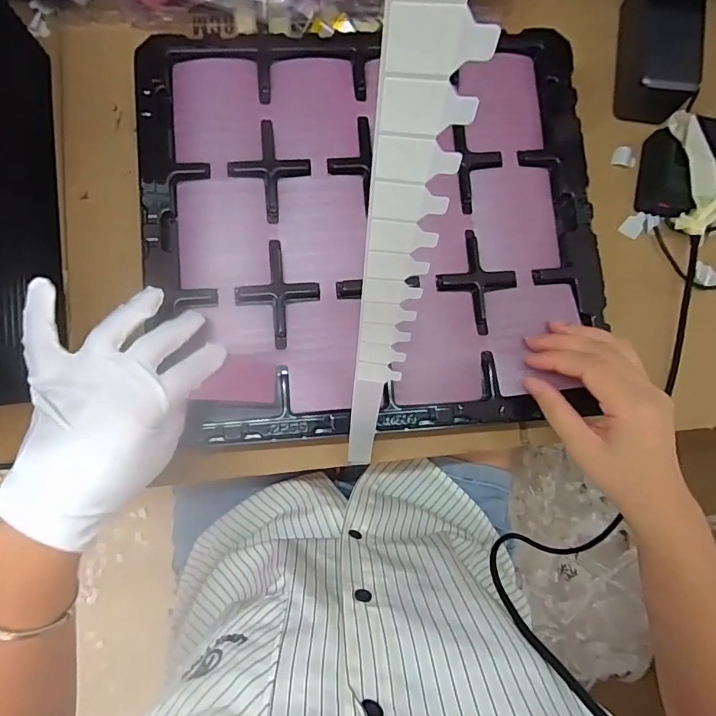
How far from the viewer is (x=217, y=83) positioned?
0.416m

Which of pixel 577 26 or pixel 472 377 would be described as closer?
pixel 472 377

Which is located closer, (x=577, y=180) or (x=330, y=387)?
(x=330, y=387)

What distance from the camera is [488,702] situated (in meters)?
0.233

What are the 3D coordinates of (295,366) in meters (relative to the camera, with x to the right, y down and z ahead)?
(-0.050, 0.007, 0.365)

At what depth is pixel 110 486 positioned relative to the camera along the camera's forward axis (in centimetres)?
28.0

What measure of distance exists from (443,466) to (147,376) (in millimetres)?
343

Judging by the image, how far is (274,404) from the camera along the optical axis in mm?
356

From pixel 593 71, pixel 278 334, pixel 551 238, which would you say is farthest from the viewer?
pixel 593 71

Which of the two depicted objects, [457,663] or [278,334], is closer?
[457,663]

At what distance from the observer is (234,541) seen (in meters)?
0.458

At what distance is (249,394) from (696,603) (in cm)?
34.7

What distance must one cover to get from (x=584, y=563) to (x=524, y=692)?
81.0 centimetres

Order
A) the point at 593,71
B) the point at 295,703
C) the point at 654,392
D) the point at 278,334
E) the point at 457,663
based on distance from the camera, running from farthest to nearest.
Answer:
the point at 593,71
the point at 278,334
the point at 654,392
the point at 457,663
the point at 295,703

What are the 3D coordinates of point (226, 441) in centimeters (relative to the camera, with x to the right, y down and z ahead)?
(-10.2, 6.4, 35.1)

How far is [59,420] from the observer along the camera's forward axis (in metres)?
0.279

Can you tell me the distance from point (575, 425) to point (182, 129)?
391mm

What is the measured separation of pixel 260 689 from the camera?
235mm

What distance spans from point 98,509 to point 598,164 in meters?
0.525

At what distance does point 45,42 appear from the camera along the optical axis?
17.32 inches

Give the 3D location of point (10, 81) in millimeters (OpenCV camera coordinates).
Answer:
(-309, -245, 410)

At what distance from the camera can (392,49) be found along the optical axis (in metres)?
0.128

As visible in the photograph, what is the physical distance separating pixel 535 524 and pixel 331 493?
2.029 ft
